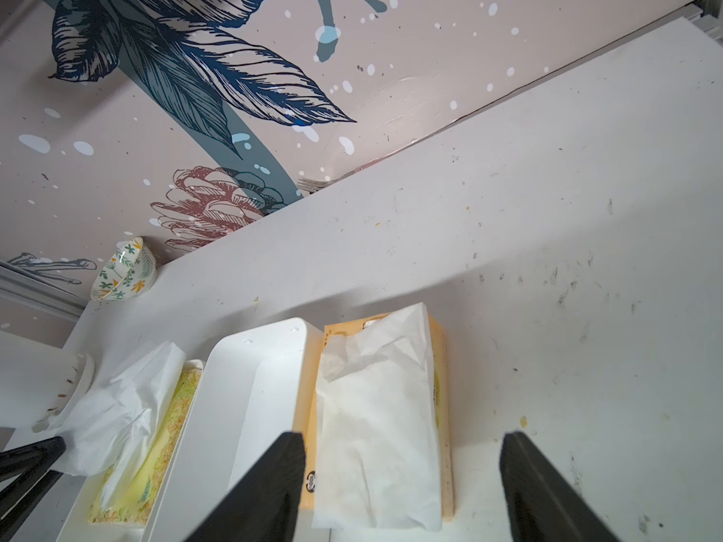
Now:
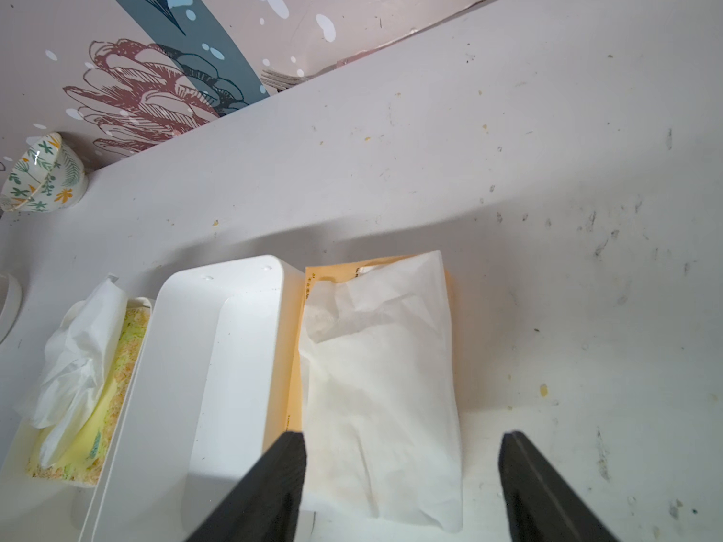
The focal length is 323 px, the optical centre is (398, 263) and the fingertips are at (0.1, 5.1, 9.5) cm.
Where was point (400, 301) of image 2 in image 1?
[393, 344]
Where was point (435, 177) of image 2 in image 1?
[430, 250]
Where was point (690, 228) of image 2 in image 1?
[633, 275]
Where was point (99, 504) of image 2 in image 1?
[148, 538]
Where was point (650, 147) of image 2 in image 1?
[597, 214]
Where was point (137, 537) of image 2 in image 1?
out of view
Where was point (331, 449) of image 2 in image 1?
[338, 471]
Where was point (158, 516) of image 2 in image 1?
out of view
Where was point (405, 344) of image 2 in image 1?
[396, 376]
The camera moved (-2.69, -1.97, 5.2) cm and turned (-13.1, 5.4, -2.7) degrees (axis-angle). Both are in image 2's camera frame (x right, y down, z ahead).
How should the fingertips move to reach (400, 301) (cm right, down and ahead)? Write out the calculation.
Same point in image 1: (393, 344)
Lens distortion: small
Without the rotation = (393, 344) rotated by (13.1, -5.4, 2.7) degrees = (361, 268)
Disparity in x = 361 − 400 = -39 px
Pixels from centre = 361 − 398 = -37 px
Depth = (focal length × move right − pixels from centre × move ahead) / disparity = (323 × (-2.69) − (-37) × 5.2) / (-39) = (-868.87 − (-192.4)) / (-39) = -676.47 / (-39) = 17.3 cm
Right of the camera = (x − centre x) × depth / focal length = (400 − 398) × 17.3 / 323 = 0.1 cm
Down from the camera = (y − centre y) × depth / focal length = (301 − 263) × 17.3 / 323 = 2.0 cm
From the fingertips = (right, down, depth) − fingertips = (0.1, 2.0, 17.3) − (0.1, 5.1, 9.5) = (0.0, -3.1, 7.8) cm
Would the fingertips close on that exact spot? no
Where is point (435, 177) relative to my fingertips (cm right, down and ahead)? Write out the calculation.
Same point in image 1: (430, 250)
Lens distortion: small
Without the rotation = (430, 250) rotated by (13.1, -5.4, 2.7) degrees = (402, 175)
Disparity in x = 402 − 435 = -33 px
Pixels from centre = 402 − 398 = 4 px
Depth = (focal length × move right − pixels from centre × move ahead) / disparity = (323 × (-2.69) − 4 × 5.2) / (-33) = (-868.87 − 20.8) / (-33) = -889.67 / (-33) = 27.0 cm
Right of the camera ≈ 3.1 cm
Down from the camera ≈ -6.7 cm
From the fingertips = (right, down, depth) − fingertips = (3.1, -6.7, 27.0) − (0.1, 5.1, 9.5) = (3.0, -11.8, 17.5) cm
Would the fingertips close on that exact spot? no
